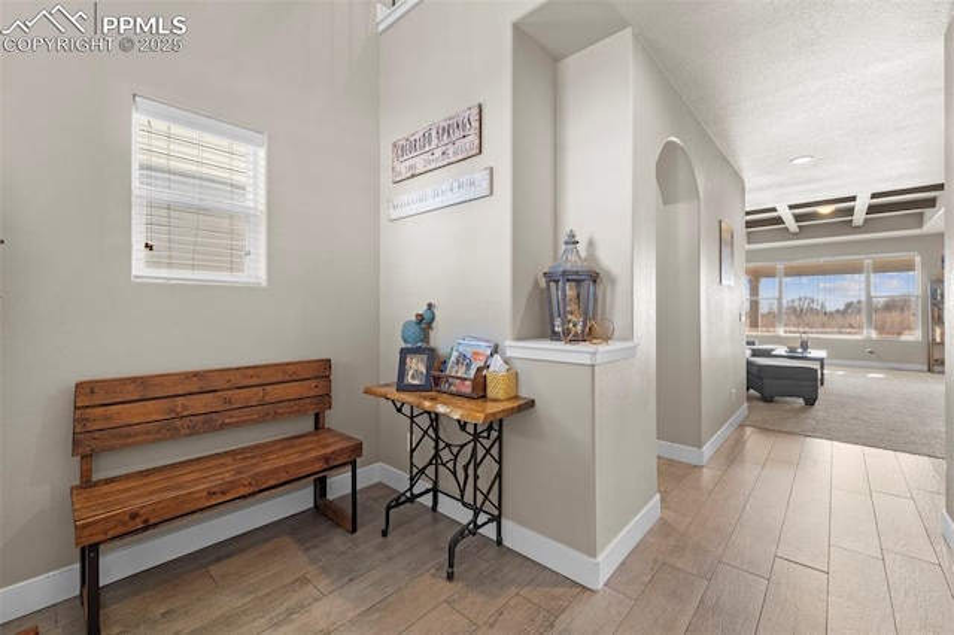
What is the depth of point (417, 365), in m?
2.37
